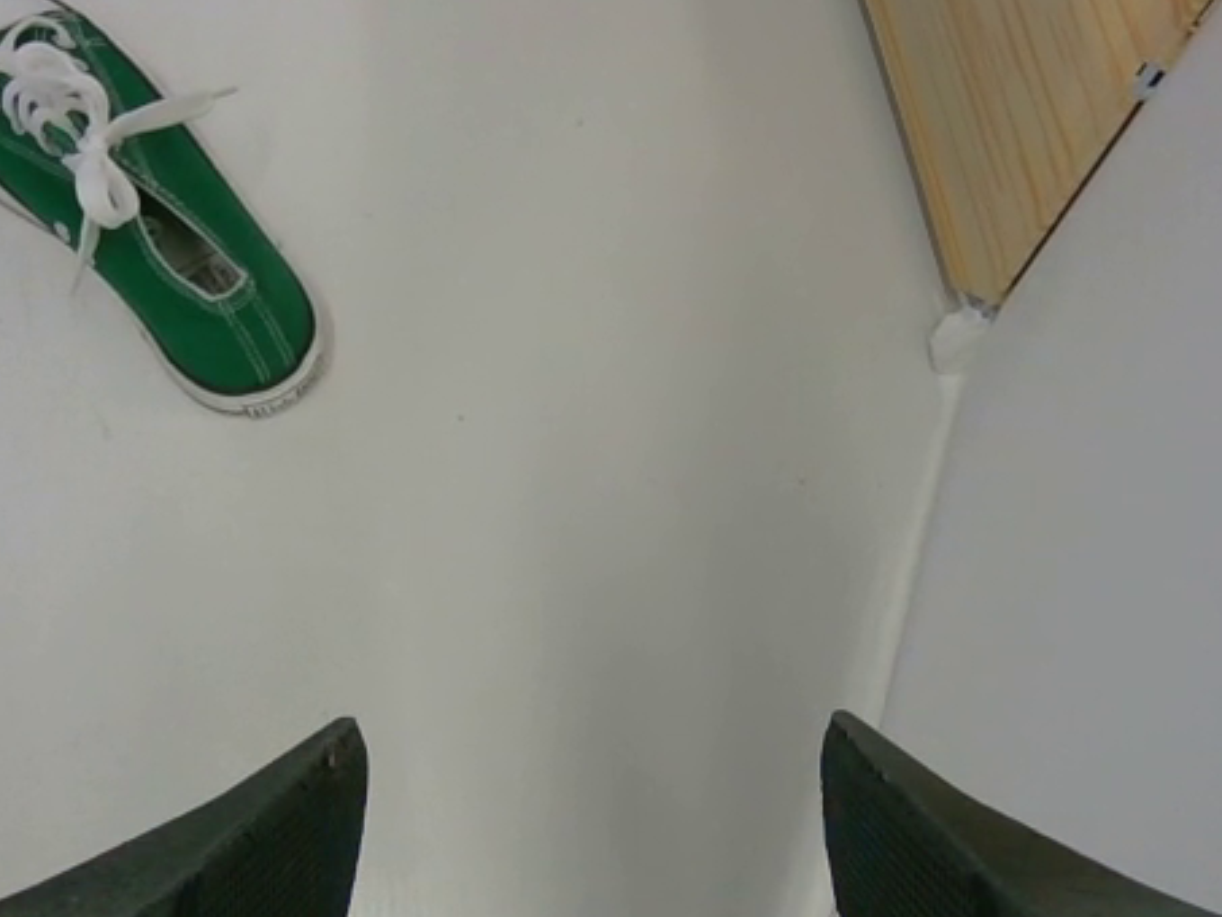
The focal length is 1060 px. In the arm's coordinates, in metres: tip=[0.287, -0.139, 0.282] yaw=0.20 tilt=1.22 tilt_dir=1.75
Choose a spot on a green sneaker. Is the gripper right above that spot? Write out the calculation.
Green sneaker: at (57, 122)
Where the gripper would land: (554, 889)
Error right in the image ≈ -0.196 m
Error up in the image ≈ 0.281 m
Image right, in the arm's axes = (cos(yaw), sin(yaw)) = (cos(0.20), sin(0.20)) = (0.980, 0.199)
Image up, in the arm's axes = (-sin(yaw), cos(yaw)) = (-0.199, 0.980)
Move = error right * image right + error up * image up = -0.196 * (0.980, 0.199) + 0.281 * (-0.199, 0.980) = (-0.248, 0.236) m
Goal = tip + move = (0.287, -0.139) + (-0.248, 0.236) = (0.039, 0.097) m
Length of the move = sqrt((-0.248)^2 + 0.236^2) = 0.342 m
Lined up (within 0.02 m)? 0.342 >= 0.02, so no
